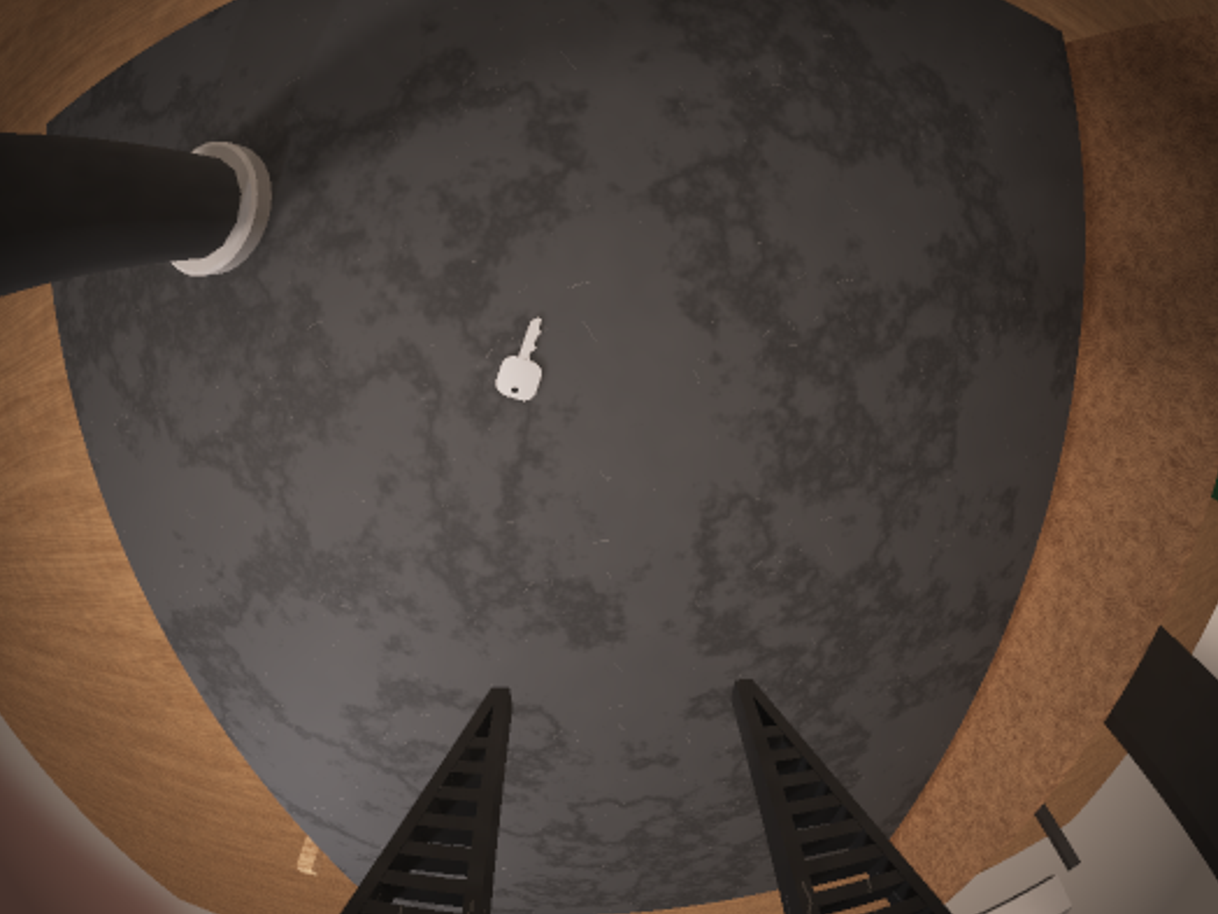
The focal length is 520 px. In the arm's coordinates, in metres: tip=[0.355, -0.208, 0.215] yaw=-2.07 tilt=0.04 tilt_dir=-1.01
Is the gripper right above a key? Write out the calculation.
Key: pixel (521, 368)
Where the gripper would land: (587, 379)
Error right in the image ~ -0.040 m
Error up in the image ~ 0.008 m
Image right, in the arm's axes = (cos(yaw), sin(yaw)) = (cos(-2.07), sin(-2.07)) = (-0.479, -0.878)
Image up, in the arm's axes = (-sin(yaw), cos(yaw)) = (0.878, -0.479)
Move = error right * image right + error up * image up = -0.040 * (-0.479, -0.878) + 0.008 * (0.878, -0.479) = (0.026, 0.031) m
New position = tip + move = (0.355, -0.208) + (0.026, 0.031) = (0.381, -0.177) m
Length of the move = sqrt(0.026**2 + 0.031**2) = 0.040 m
Lined up (within 0.02 m)? 0.040 >= 0.02, so no
